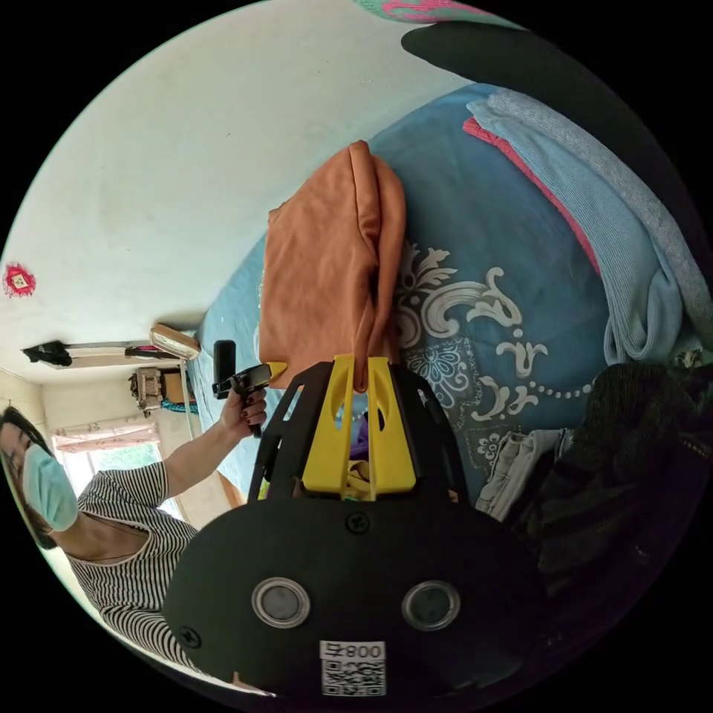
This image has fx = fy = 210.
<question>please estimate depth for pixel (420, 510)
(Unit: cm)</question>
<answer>4.7</answer>
